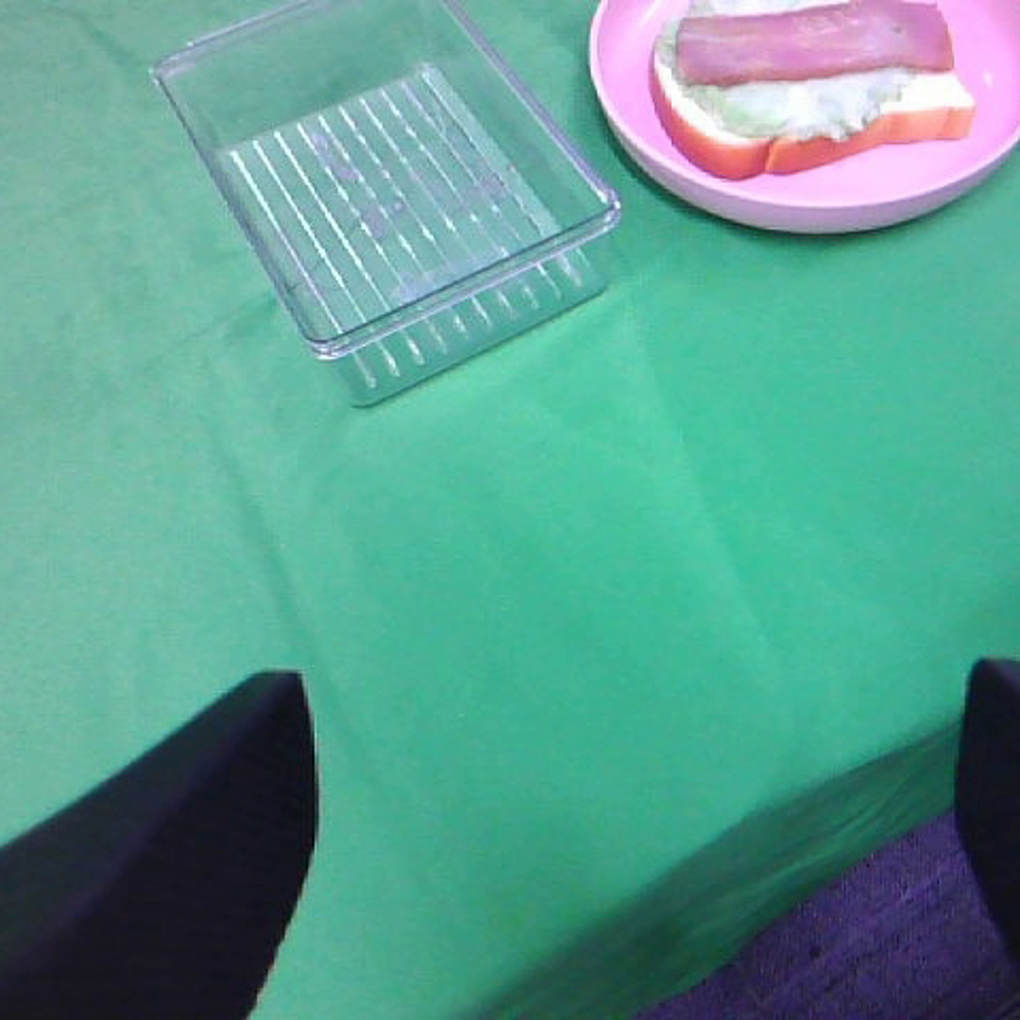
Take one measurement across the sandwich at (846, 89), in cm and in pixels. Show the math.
Actual span ≈ 14.3 cm
Endpoints: (651, 89), (965, 89)
Span in the image = 965 - 651 = 314 px
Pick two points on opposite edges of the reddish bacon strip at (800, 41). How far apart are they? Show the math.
Actual span ≈ 12.5 cm
Endpoints: (677, 49), (949, 32)
Span in the image = sqrt((949 - 677)^2 + (49 - 32)^2) = 273 px
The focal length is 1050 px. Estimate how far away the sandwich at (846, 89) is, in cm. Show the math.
Distance = focal length * actual span / span in the image = 1050 * 14.3 / 314 = 47.8 cm
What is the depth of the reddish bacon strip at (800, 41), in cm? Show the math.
Distance = focal length * actual span / span in the image = 1050 * 12.5 / 273 = 48.1 cm
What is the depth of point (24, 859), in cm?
7.9
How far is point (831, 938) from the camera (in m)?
1.08
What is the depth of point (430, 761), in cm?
35.3
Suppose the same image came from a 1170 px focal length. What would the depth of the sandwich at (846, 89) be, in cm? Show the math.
Distance = focal length * actual span / span in the image = 1170 * 14.3 / 314 = 53.3 cm
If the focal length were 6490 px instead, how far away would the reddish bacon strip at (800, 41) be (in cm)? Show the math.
Distance = focal length * actual span / span in the image = 6490 * 12.5 / 273 = 297.2 cm
